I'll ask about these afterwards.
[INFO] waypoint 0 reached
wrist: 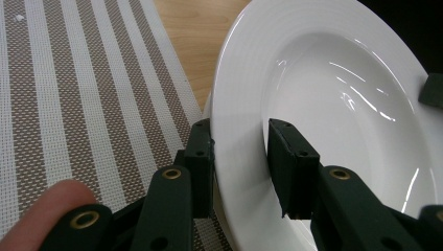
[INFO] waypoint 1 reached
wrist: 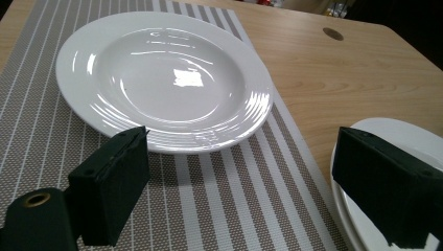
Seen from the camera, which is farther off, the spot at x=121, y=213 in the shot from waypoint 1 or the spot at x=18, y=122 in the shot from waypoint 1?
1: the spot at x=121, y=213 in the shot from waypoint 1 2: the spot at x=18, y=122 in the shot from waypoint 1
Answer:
2
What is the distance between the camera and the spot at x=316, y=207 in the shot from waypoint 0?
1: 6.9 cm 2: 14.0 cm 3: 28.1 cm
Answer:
1
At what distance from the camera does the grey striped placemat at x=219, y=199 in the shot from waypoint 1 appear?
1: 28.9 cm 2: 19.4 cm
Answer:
2
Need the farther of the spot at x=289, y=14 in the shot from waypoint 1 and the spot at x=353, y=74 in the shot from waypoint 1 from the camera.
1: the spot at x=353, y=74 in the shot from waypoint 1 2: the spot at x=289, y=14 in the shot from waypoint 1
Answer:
2
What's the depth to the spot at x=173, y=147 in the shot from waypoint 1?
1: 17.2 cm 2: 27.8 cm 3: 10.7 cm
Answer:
1
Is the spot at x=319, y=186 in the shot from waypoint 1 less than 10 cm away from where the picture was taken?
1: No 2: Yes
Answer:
1
